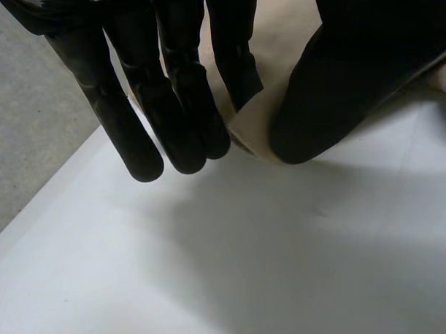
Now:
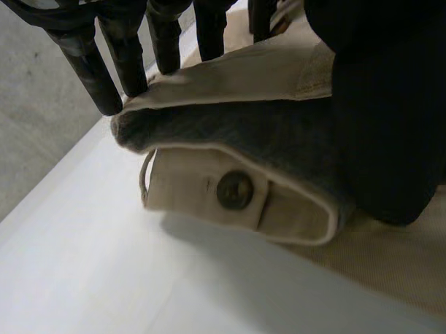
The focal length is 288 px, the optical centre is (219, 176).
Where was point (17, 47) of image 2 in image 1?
out of view
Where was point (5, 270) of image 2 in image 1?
[91, 188]
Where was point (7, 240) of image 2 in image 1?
[75, 175]
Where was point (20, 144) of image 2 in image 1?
[71, 93]
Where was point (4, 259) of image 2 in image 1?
[82, 185]
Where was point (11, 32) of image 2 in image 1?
out of view
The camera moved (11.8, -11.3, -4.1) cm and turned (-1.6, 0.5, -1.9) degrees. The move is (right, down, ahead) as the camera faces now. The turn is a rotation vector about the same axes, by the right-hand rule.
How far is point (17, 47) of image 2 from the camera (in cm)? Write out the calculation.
Same point in image 1: out of view, so can't triangulate
Depth ≈ 54.2 cm
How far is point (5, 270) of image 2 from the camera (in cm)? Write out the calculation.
Same point in image 1: (91, 188)
Lens distortion: small
Corrected for the turn = (91, 188) rotated by (1.6, -0.5, 1.9) degrees = (88, 176)
Disparity in y = 176 − 270 = -94 px
Pixels from centre = 176 − 176 = 0 px
Depth = (focal length × move down − pixels from centre × move ahead) ÷ disparity = (288 × (-11.3) − 0 × (-4.1)) ÷ (-94) = (-3254.4 − 0) ÷ (-94) = -3254.4 ÷ (-94) = 34.6 cm
